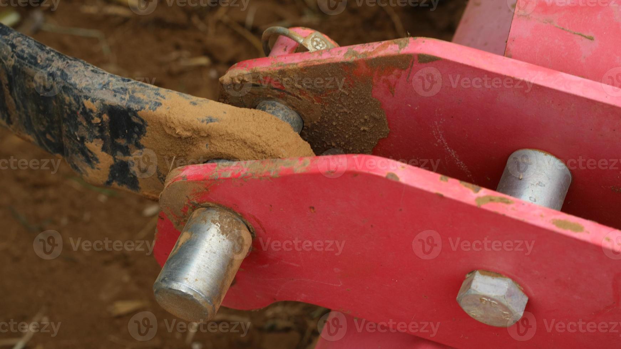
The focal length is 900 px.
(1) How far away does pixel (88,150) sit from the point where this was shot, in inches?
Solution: 16.4 in
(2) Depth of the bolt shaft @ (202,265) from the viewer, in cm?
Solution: 36.8 cm
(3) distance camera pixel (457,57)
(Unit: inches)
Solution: 15.3 in
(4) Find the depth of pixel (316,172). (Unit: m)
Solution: 0.358 m
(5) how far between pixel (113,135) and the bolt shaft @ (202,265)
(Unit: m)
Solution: 0.083 m
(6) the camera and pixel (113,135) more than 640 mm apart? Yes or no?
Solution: No
